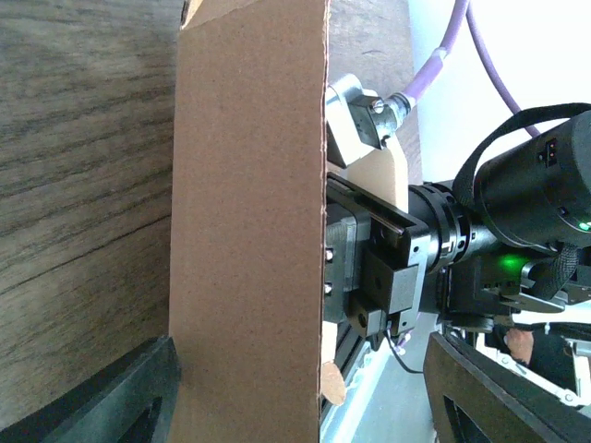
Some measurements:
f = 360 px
Input: Determine, in the wrist camera frame, whether the TCP must shift up or down to point straight at the cardboard box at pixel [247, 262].
Output: up
Input: Which side would I find the cardboard box on relative to my fingers, left or right?
Output: left
Input: what is distance of the cardboard box to the camera
Output: approximately 3.4 inches
